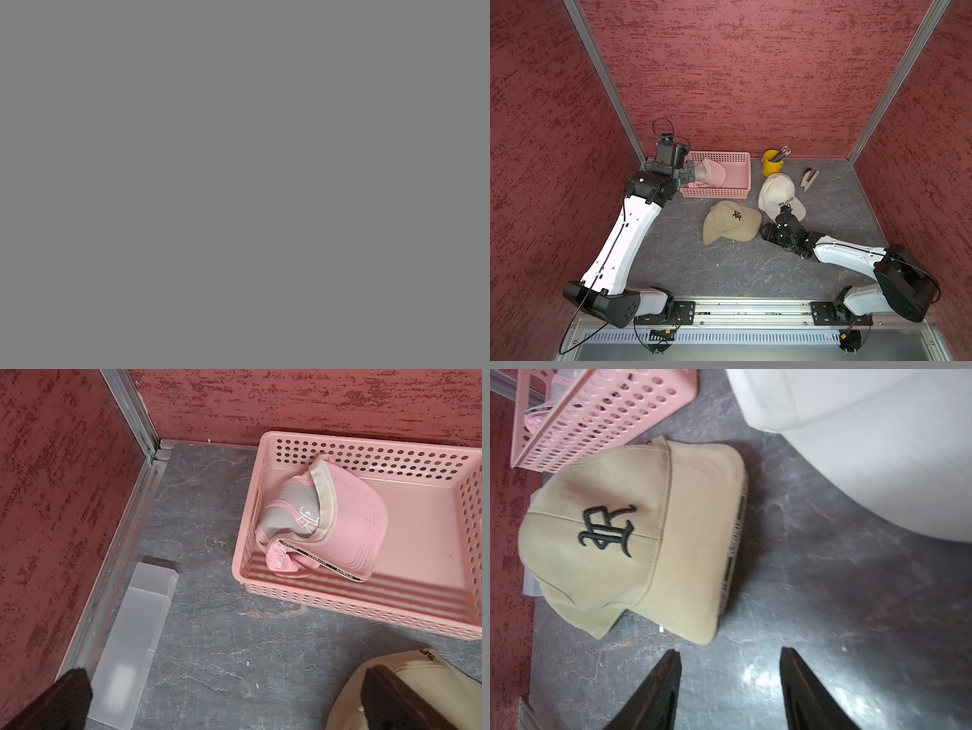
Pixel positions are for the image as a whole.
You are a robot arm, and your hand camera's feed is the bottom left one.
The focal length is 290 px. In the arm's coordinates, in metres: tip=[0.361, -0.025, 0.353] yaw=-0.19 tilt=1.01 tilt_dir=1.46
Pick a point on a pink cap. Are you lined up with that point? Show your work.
Pink cap: pixel (328, 526)
Spot straight below the gripper: (257, 694)
Offset right in the image ≈ 0.128 m
Offset up in the image ≈ 0.218 m
Image right, in the arm's axes = (cos(yaw), sin(yaw)) = (cos(-0.19), sin(-0.19)) = (0.982, -0.189)
Image up, in the arm's axes = (-sin(yaw), cos(yaw)) = (0.189, 0.982)
Move = offset right · image right + offset up · image up = 0.128 · (0.982, -0.189) + 0.218 · (0.189, 0.982) = (0.167, 0.190) m
Goal = tip + move = (0.361, -0.025) + (0.167, 0.190) = (0.528, 0.165) m
Length of the move = √(0.167² + 0.190²) = 0.253 m
Lined up (within 0.02 m)? 0.253 ≥ 0.02, so no
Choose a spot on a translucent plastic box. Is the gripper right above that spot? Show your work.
Translucent plastic box: pixel (131, 644)
Spot straight below the gripper: (257, 694)
Offset right in the image ≈ -0.176 m
Offset up in the image ≈ 0.059 m
Image right, in the arm's axes = (cos(yaw), sin(yaw)) = (cos(-0.19), sin(-0.19)) = (0.982, -0.189)
Image up, in the arm's axes = (-sin(yaw), cos(yaw)) = (0.189, 0.982)
Move = offset right · image right + offset up · image up = -0.176 · (0.982, -0.189) + 0.059 · (0.189, 0.982) = (-0.162, 0.091) m
Goal = tip + move = (0.361, -0.025) + (-0.162, 0.091) = (0.199, 0.066) m
Length of the move = √((-0.162)² + 0.091²) = 0.186 m
Lined up (within 0.02 m)? 0.186 ≥ 0.02, so no
